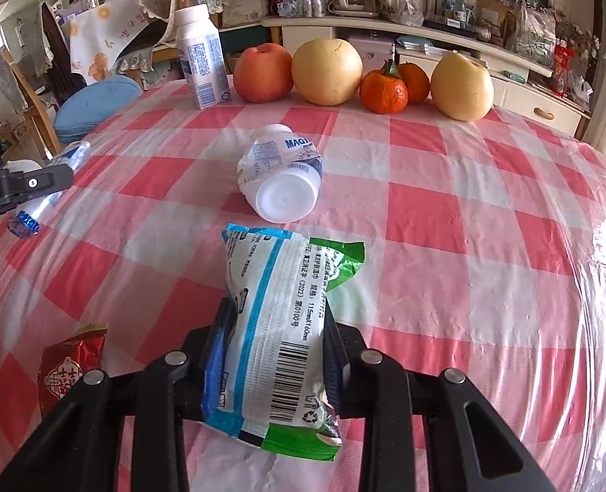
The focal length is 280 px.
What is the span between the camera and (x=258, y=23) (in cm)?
107.0

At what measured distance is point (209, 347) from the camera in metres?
0.08

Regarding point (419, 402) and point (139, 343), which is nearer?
point (419, 402)

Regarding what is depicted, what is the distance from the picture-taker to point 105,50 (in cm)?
81.9

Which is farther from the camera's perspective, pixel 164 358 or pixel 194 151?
pixel 194 151

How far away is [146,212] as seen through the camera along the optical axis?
7.56 inches

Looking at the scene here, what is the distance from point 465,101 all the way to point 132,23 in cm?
144.2

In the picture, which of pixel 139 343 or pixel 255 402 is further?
pixel 139 343

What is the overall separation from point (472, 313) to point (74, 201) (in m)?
0.34

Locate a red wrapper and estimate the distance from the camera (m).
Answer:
[67,370], 0.088 m

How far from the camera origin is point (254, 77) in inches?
10.70

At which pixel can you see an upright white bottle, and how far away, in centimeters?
(199, 58), 25.8 centimeters

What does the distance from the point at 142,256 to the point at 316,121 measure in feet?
0.69

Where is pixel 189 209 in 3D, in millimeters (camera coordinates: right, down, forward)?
(-83, -27, 192)

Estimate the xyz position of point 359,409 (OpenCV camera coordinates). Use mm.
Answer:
(17, 45, 67)

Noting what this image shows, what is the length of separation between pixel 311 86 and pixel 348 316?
9.51 inches

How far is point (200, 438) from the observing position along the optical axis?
0.10 metres

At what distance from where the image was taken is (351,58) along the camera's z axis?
243 mm

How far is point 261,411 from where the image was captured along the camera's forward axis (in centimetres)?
8.2
